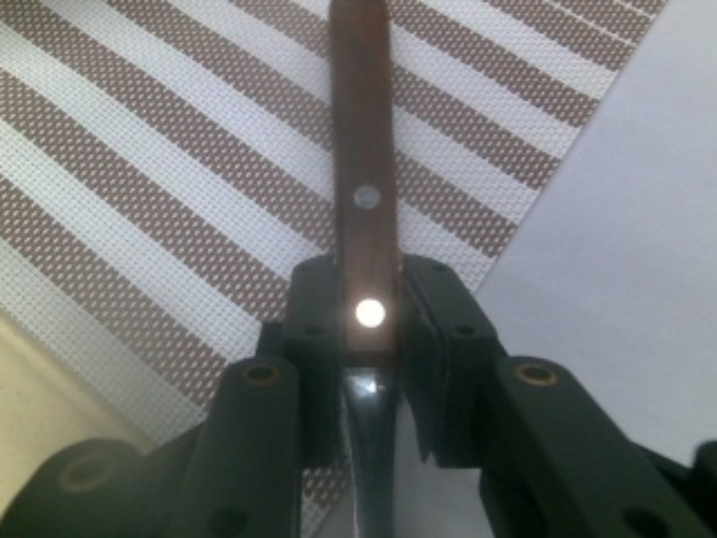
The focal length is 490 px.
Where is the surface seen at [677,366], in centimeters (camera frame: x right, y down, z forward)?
(7.1, 2.2, 11.3)

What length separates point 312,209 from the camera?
11.9 cm

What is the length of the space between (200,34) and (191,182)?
46 mm

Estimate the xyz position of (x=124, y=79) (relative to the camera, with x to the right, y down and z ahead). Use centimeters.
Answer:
(-6.3, -5.1, 12.6)

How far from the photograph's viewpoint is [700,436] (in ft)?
0.357

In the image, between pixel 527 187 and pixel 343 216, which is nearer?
pixel 343 216

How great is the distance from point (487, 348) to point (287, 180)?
0.069 meters

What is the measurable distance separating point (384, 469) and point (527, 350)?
4.7 cm

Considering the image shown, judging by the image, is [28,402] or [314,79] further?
[314,79]

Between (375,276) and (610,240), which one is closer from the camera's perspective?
(375,276)

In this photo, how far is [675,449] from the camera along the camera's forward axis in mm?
107

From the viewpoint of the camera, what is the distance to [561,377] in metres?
0.068

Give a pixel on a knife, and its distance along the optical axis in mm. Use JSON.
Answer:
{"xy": [361, 169], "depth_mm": 92}

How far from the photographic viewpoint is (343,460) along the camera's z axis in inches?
3.36

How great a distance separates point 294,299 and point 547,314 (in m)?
0.064

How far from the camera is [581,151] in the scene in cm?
12.8

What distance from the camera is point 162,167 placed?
119 mm

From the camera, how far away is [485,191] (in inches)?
4.84
